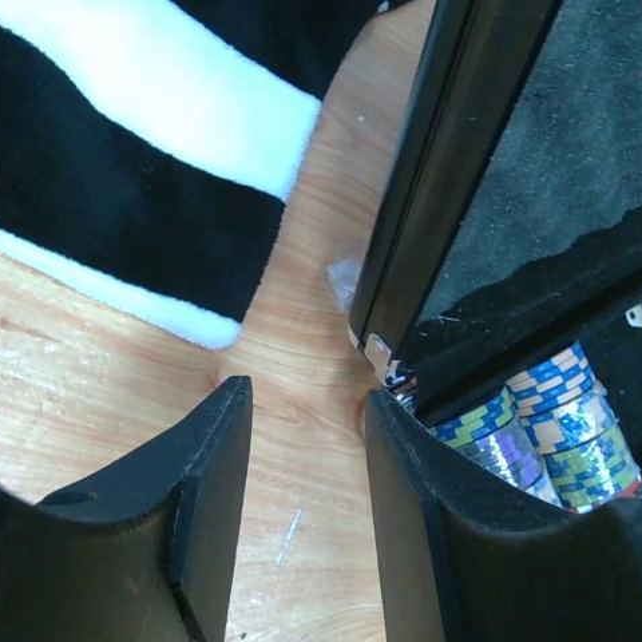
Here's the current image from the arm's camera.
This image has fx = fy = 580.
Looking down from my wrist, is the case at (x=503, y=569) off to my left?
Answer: no
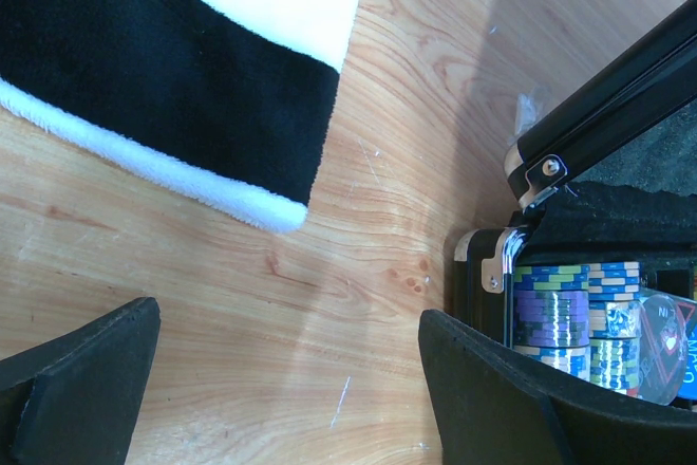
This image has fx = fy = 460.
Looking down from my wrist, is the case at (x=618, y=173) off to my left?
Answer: no
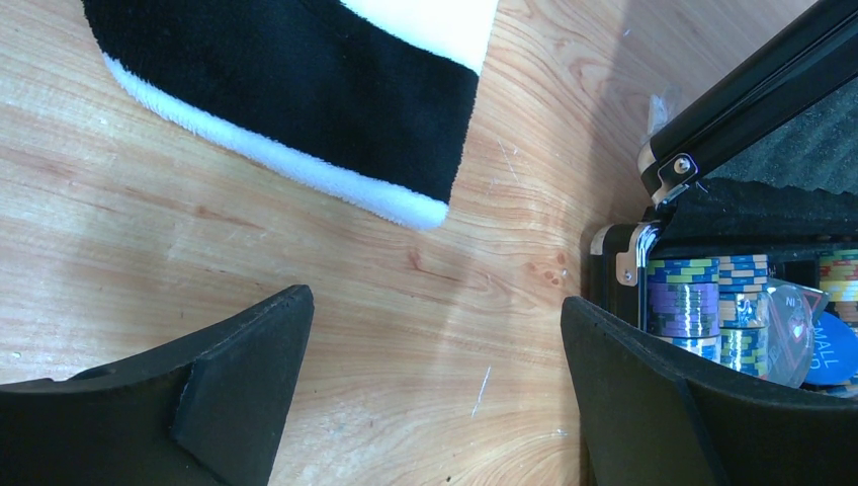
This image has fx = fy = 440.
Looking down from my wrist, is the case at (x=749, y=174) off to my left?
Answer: no
